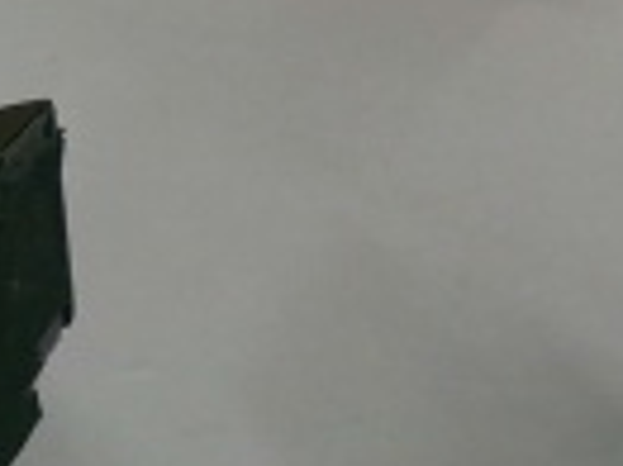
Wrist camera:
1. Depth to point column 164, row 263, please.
5.5 in.
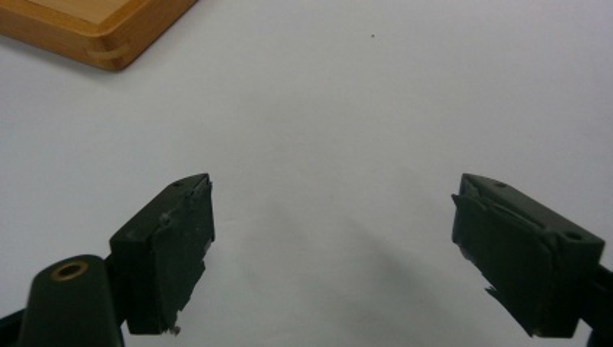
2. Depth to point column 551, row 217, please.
2.7 in.
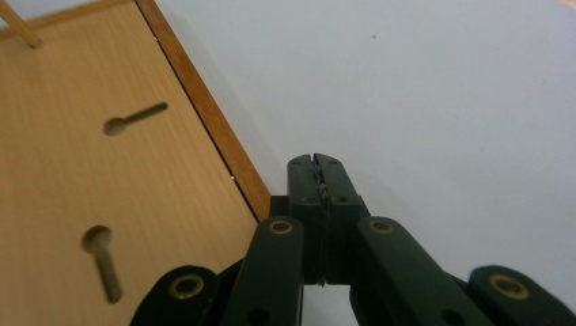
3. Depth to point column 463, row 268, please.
4.9 in.
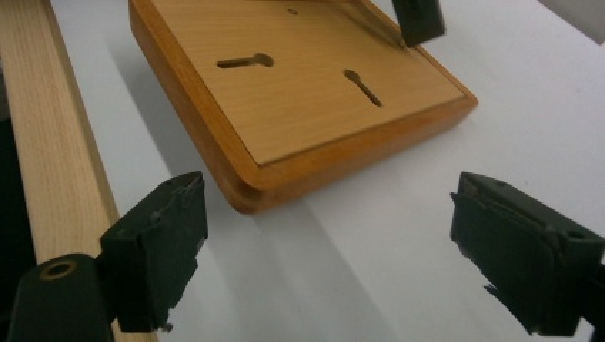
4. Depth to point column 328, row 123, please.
5.6 in.
